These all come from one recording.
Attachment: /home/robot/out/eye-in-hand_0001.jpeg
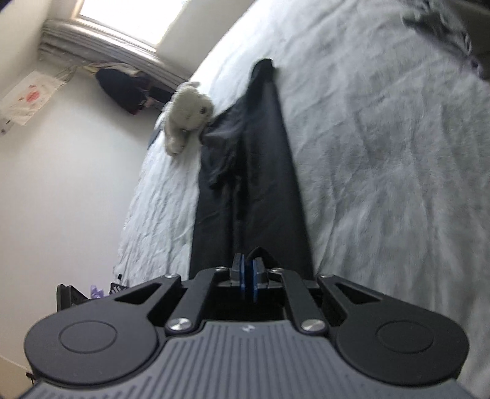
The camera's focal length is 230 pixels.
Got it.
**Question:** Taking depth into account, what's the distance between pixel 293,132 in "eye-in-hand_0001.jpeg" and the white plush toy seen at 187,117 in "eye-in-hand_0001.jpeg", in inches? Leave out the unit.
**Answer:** 17.8

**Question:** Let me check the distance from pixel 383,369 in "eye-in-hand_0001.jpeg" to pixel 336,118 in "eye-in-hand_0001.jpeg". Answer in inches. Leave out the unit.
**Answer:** 8.9

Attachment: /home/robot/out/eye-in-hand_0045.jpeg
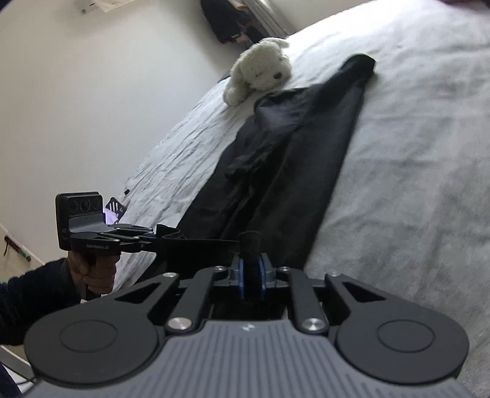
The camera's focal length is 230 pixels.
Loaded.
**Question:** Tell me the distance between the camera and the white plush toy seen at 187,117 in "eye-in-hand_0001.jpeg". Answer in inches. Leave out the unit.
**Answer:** 24.2

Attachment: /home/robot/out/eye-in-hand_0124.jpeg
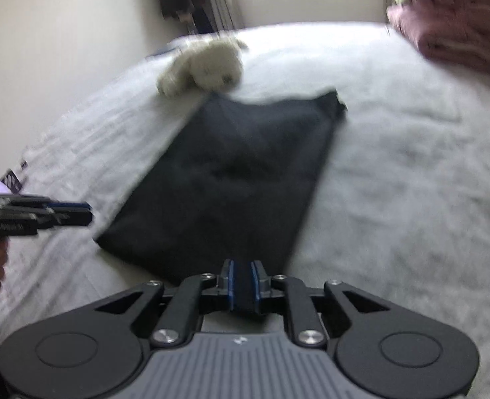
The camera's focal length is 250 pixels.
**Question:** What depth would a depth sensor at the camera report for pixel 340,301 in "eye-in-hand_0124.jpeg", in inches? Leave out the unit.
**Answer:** 2.8

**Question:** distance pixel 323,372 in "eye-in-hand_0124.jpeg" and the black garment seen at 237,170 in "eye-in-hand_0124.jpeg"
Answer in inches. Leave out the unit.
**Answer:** 9.1

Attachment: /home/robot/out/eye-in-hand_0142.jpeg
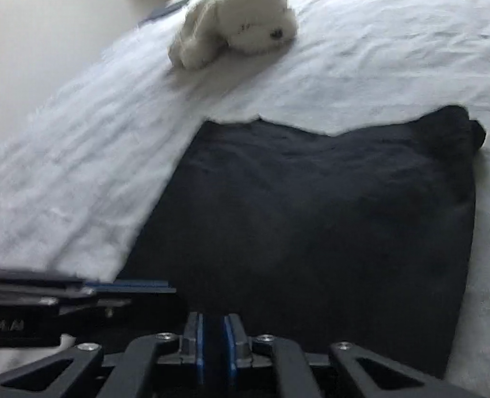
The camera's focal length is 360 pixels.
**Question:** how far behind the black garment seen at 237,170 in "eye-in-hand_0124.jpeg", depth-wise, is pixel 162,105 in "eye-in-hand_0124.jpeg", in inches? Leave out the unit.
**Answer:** 11.3

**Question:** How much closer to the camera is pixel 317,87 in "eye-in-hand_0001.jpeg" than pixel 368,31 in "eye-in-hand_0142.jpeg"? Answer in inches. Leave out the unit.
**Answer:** 7.1

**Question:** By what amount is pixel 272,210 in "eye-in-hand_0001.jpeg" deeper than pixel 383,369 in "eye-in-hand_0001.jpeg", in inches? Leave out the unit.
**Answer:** 8.1

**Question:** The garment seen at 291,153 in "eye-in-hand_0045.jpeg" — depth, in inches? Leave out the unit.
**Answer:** 8.8

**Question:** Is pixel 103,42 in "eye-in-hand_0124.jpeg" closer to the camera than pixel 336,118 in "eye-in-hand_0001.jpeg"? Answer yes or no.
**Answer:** No.

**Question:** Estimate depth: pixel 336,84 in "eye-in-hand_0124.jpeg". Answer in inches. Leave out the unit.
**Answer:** 16.6

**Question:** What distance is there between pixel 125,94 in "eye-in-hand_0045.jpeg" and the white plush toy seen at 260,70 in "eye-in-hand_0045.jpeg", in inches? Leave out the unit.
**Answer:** 67.6

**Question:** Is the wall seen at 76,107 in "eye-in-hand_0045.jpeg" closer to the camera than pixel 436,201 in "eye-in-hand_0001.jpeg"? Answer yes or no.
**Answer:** No.

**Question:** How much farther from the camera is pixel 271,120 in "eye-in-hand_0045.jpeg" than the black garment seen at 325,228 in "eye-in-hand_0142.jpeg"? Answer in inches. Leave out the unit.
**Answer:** 3.0

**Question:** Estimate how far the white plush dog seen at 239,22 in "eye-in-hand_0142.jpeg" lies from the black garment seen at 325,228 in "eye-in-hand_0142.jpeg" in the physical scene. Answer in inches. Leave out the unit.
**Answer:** 16.3

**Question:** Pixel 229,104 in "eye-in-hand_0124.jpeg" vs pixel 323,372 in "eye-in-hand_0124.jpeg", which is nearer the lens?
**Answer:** pixel 323,372 in "eye-in-hand_0124.jpeg"

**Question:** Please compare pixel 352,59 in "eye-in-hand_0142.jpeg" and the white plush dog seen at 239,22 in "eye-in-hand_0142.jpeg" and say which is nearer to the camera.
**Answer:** pixel 352,59 in "eye-in-hand_0142.jpeg"

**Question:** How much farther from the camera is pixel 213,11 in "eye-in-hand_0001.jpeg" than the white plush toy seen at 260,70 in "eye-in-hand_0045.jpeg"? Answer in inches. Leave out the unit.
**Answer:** 48.2

